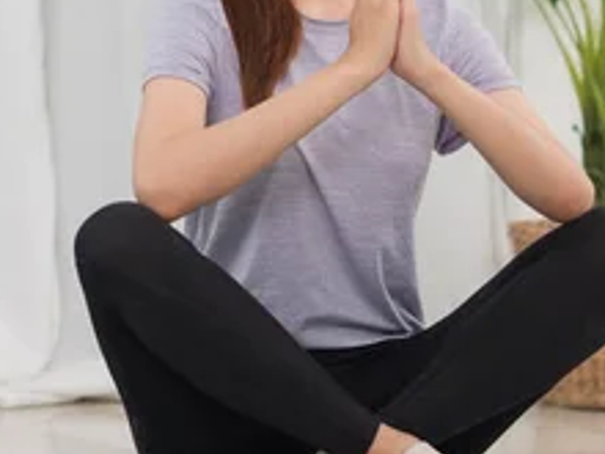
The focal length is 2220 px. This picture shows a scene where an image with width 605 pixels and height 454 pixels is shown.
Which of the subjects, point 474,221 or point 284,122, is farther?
point 474,221

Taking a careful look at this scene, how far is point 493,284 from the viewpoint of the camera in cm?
239

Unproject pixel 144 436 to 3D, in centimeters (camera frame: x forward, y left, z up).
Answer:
(245, 17, -23)

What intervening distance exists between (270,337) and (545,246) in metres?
0.33

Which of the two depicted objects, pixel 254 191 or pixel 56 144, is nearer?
pixel 254 191

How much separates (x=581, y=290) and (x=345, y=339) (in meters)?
0.28

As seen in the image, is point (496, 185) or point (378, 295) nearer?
point (378, 295)

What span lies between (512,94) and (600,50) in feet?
4.07

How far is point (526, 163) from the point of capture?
236 cm

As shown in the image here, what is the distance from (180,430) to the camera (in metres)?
2.41

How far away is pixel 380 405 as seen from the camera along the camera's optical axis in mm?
2443

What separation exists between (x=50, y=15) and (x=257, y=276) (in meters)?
1.44

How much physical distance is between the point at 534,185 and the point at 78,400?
1536 millimetres

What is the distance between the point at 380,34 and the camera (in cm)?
229

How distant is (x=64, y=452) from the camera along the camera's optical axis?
314cm

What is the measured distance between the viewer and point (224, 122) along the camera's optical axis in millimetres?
2335

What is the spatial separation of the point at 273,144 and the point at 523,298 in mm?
309

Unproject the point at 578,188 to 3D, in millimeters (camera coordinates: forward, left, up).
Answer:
(2397, -299, 42)

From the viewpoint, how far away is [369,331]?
2458mm

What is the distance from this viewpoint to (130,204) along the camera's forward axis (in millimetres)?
2295

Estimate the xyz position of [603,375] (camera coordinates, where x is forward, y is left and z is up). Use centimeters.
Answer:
(362, -49, -24)
